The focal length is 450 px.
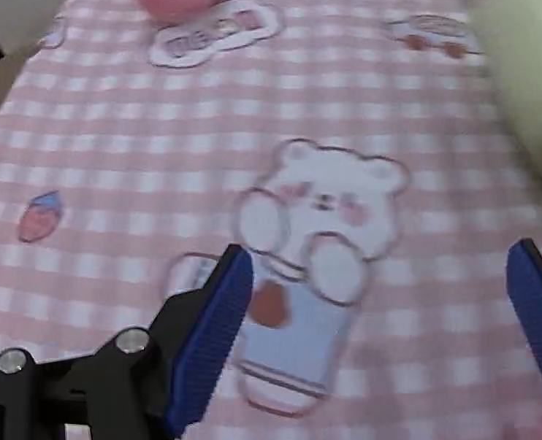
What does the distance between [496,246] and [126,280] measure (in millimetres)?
172

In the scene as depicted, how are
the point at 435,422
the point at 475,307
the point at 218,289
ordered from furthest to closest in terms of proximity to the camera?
the point at 475,307 > the point at 435,422 > the point at 218,289

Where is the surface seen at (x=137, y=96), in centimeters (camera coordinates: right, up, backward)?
(-8.3, 7.0, -25.8)

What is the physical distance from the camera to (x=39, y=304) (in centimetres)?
19.6

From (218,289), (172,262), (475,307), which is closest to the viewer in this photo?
(218,289)

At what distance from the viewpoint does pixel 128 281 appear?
201mm

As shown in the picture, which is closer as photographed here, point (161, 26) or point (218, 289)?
point (218, 289)

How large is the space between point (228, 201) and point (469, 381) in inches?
5.35

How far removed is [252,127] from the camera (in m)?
0.24

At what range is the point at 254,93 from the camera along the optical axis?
9.93 inches

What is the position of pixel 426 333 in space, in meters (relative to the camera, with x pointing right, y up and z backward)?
(0.062, -0.050, -0.178)

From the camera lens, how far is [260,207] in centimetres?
21.5

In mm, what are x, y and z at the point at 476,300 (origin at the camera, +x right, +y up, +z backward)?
(88, -38, -182)

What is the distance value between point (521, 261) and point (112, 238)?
17.9 cm

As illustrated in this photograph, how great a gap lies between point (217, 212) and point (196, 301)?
11.9 centimetres

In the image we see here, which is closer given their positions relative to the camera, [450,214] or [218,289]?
[218,289]

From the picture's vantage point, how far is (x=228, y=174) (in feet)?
0.74

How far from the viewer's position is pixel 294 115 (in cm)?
24.2

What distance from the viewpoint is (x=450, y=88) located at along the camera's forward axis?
246 mm

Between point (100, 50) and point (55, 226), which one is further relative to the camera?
point (100, 50)

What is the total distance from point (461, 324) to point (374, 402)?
0.05 metres

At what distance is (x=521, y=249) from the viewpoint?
100 millimetres

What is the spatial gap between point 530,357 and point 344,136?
5.72 inches
